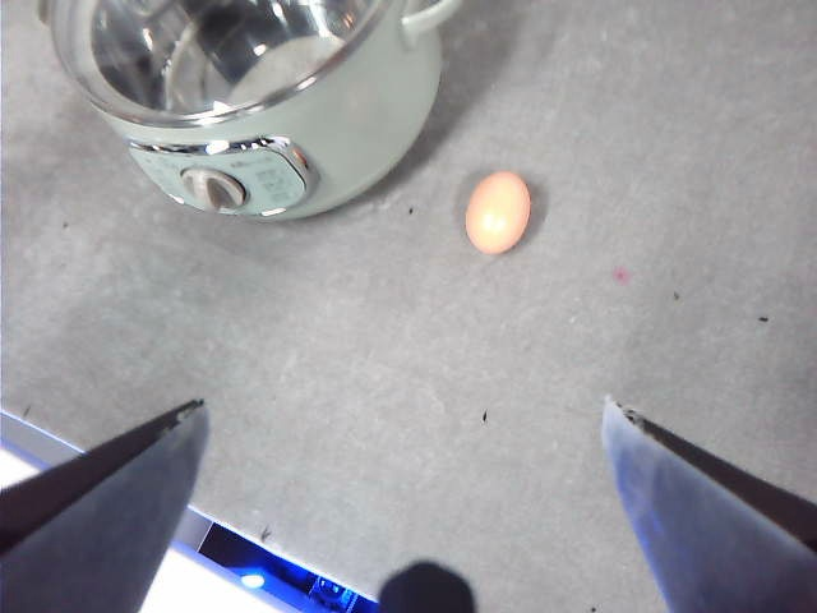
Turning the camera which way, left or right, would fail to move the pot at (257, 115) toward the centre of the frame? Right.
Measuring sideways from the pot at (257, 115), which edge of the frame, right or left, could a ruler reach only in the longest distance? Right.
